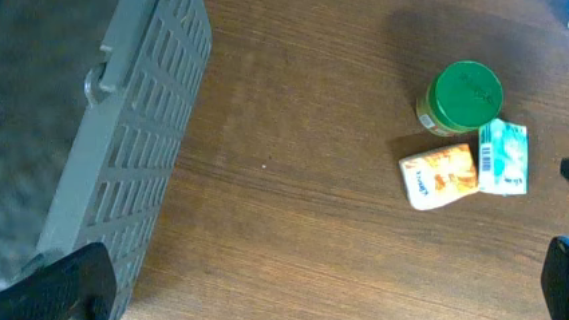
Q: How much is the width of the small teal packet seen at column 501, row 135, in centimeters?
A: 5.1 cm
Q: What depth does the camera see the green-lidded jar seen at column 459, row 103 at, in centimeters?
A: 42.0 cm
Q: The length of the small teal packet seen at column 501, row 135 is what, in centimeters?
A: 7.6 cm
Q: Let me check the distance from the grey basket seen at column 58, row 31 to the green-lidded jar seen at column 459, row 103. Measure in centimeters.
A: 44.3 cm
